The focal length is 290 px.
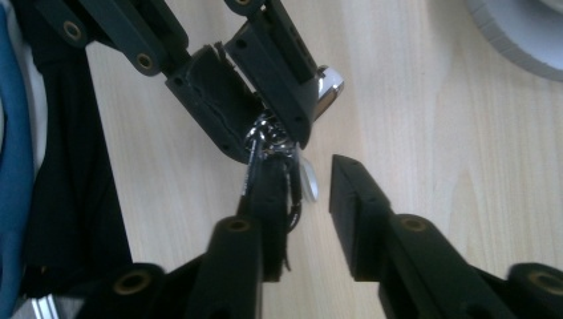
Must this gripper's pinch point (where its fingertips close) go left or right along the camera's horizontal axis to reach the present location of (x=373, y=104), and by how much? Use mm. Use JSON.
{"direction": "right", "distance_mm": 56}

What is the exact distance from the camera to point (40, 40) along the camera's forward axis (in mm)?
244

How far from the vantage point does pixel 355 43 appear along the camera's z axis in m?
0.20

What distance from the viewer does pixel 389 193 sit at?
21.1 centimetres

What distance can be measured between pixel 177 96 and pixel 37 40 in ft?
0.77

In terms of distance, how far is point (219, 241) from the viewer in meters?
0.06

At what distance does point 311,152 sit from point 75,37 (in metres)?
0.15

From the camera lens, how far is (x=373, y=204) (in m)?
0.07

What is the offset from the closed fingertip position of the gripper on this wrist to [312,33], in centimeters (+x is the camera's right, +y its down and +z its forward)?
(1.3, -9.2, 8.5)

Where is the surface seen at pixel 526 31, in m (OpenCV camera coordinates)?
(0.147, -0.076, 0.171)

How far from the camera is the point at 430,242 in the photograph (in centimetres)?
6.2

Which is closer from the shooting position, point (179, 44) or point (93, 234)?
point (179, 44)

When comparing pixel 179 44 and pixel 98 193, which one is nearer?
pixel 179 44

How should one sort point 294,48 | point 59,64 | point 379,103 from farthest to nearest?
point 59,64 → point 379,103 → point 294,48

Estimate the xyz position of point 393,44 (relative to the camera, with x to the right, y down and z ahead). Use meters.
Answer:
(0.076, -0.077, 0.194)

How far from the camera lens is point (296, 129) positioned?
3.36 inches

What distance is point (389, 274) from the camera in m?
0.07

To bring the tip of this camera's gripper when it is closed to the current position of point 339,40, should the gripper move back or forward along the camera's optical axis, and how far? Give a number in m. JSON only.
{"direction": "forward", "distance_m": 0.085}

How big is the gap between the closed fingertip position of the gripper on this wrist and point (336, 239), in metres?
0.13

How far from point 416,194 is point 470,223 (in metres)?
0.05

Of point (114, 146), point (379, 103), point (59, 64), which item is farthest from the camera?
point (59, 64)

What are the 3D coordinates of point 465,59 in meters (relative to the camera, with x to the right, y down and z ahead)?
(0.123, -0.067, 0.192)

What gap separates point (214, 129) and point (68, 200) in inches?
9.40

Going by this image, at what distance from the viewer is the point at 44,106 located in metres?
0.25

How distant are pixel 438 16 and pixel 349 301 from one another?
0.22m

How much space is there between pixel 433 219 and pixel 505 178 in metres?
0.06

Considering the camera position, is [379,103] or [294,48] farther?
[379,103]
